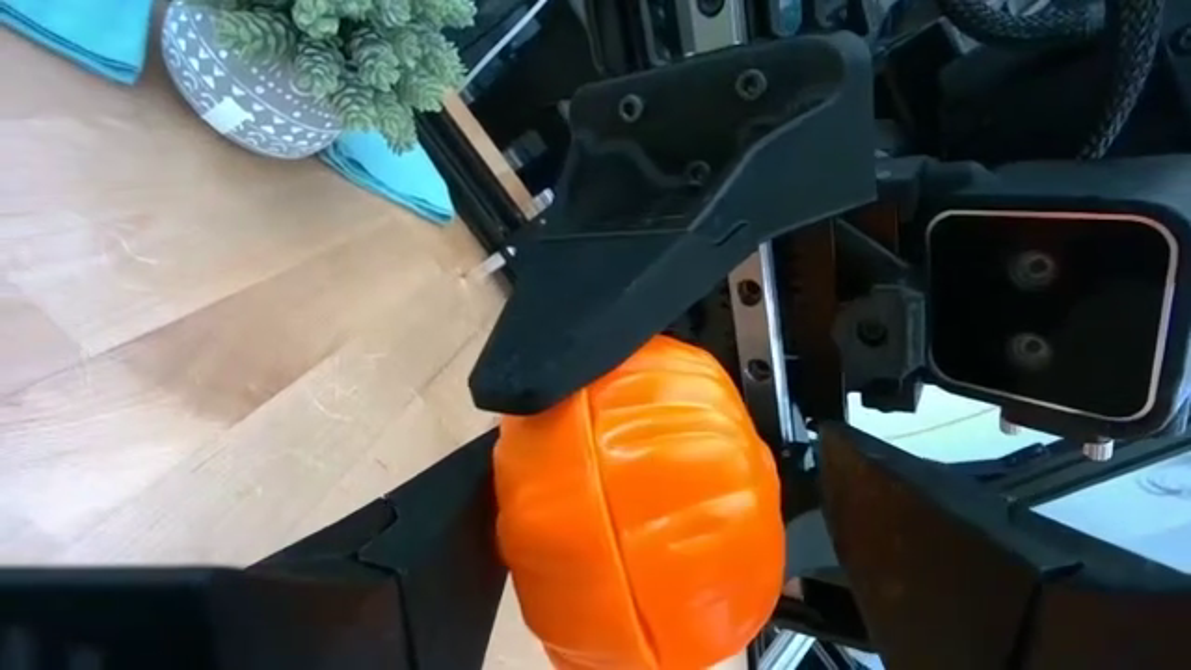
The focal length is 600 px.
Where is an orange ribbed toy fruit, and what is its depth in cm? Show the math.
Pixel: (642, 540)
Edges: (515, 592), (769, 455)
Span in the image = √((769 - 515)² + (592 - 455)²) = 289 px
Physical span ≈ 4.2 cm
Depth = focal length × physical span / span in the image = 600 × 4.2 / 289 = 8.7 cm
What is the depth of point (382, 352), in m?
0.338
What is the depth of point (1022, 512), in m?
0.069
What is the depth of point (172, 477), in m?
0.213
